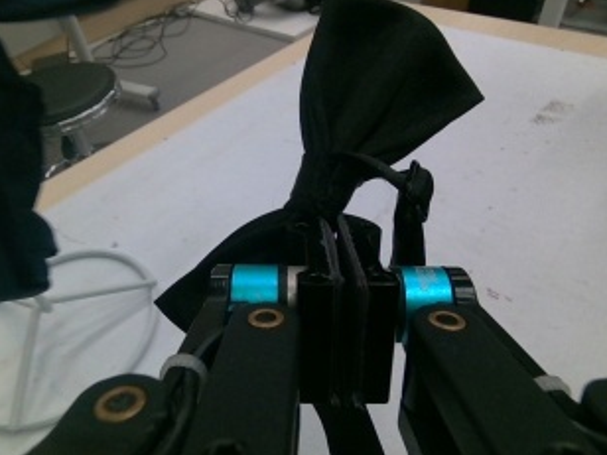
How do the point at (83, 347) and the point at (257, 178) compare, which is closer to the camera?
(A) the point at (83, 347) (B) the point at (257, 178)
Answer: (A) the point at (83, 347)
How far is the point at (556, 316) from me, looking through this camera?
(A) 9.4 cm (B) 27.1 cm (C) 16.0 cm
Answer: (B) 27.1 cm
What is the distance between the camera and the point at (184, 54)?
(A) 107.9 cm (B) 316.6 cm (C) 221.1 cm (D) 154.5 cm
Answer: (C) 221.1 cm
Find the distance between the point at (8, 201) and the camera.
(A) 28.7 cm (B) 11.1 cm (C) 17.9 cm
Answer: (B) 11.1 cm
How far is the point at (485, 83) from where the picture was taken?
(A) 21.4 cm (B) 47.4 cm (C) 31.9 cm
Answer: (B) 47.4 cm
Checking: how far is the point at (493, 282) from my camera right now?
(A) 29.1 cm (B) 14.1 cm
Answer: (A) 29.1 cm
Please estimate how far the point at (493, 282) lies from the point at (8, 201).
(A) 195.6 cm (B) 102.0 cm (C) 27.7 cm (D) 53.2 cm
Answer: (C) 27.7 cm
